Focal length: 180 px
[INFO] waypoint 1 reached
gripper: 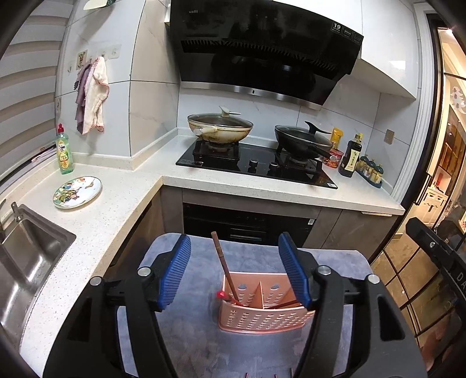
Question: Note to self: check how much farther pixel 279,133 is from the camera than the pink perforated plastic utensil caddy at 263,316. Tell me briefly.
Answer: 61.5 centimetres behind.

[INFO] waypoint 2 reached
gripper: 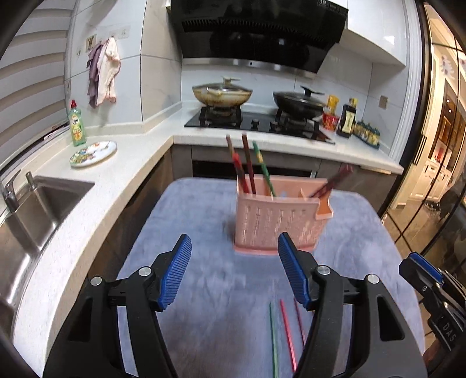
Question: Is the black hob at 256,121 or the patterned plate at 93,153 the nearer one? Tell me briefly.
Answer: The patterned plate, I think.

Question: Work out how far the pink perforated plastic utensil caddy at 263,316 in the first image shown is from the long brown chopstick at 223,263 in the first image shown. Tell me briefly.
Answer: About 10.6 centimetres apart.

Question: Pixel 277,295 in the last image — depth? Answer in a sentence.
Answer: It's roughly 27.0 centimetres from the lens.

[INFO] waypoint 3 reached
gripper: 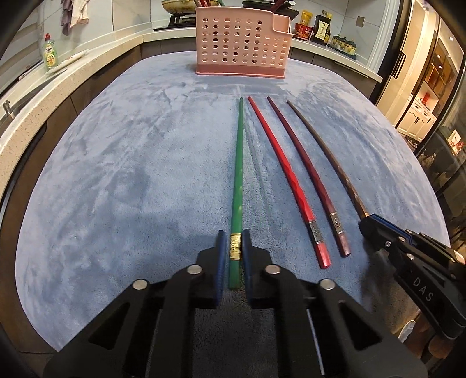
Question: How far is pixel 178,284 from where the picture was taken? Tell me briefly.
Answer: About 6.7 centimetres.

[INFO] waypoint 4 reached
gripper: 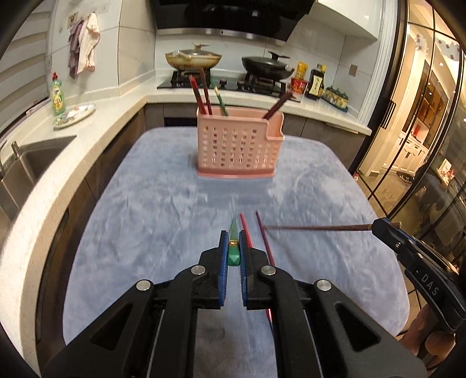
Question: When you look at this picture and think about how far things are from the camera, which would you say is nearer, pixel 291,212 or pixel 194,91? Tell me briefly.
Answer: Pixel 194,91.

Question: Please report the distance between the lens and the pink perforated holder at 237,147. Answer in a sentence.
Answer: The pink perforated holder at 237,147 sits about 35.5 centimetres away.

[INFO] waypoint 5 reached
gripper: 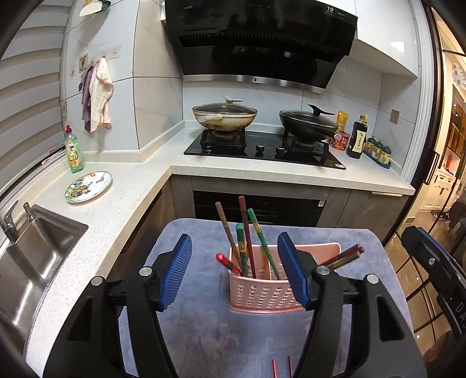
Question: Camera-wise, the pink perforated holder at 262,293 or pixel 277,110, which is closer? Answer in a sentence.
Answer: The pink perforated holder at 262,293 is nearer the lens.

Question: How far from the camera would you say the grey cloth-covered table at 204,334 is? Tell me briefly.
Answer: About 24.4 centimetres.

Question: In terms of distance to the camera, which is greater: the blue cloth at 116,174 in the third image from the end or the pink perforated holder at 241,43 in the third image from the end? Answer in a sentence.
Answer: The pink perforated holder is further.

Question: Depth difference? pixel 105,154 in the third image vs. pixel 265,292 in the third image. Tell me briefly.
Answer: Approximately 9.3 centimetres.

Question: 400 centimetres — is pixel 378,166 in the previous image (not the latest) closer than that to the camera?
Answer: yes

